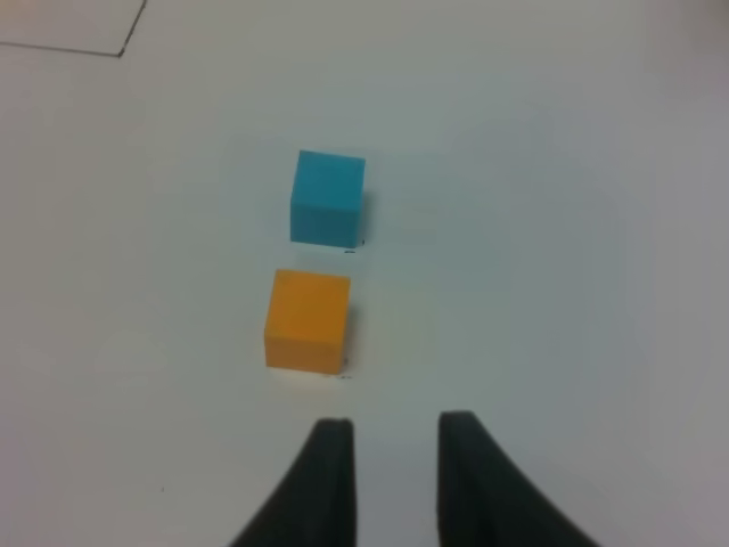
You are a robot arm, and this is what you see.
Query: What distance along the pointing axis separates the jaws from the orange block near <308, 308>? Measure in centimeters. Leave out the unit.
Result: 22.3
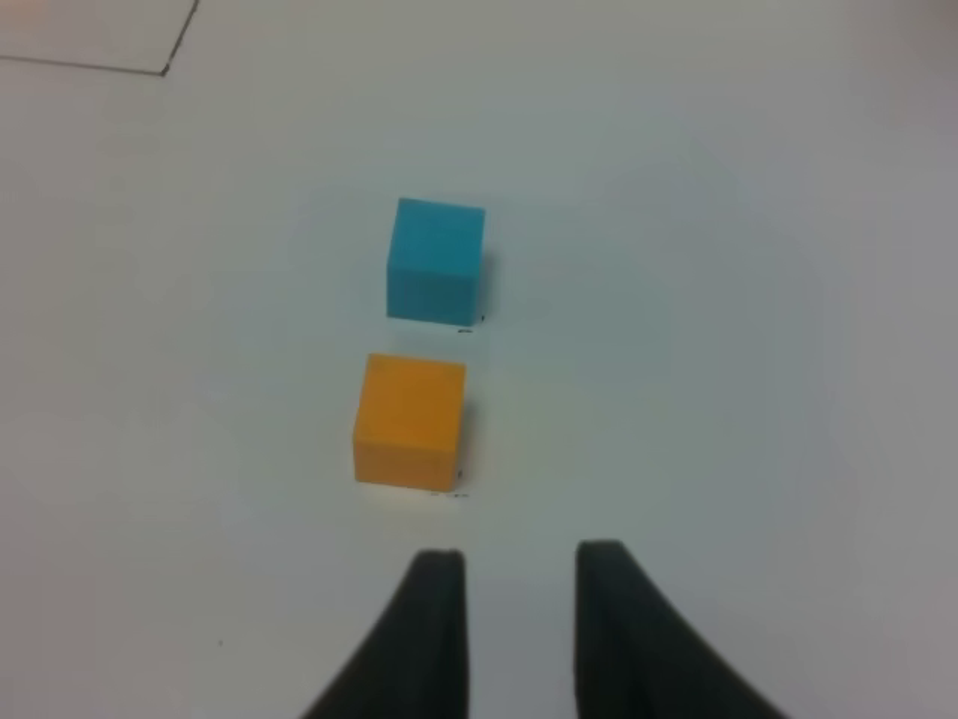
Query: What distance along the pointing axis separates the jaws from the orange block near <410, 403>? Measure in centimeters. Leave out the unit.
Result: 22.3
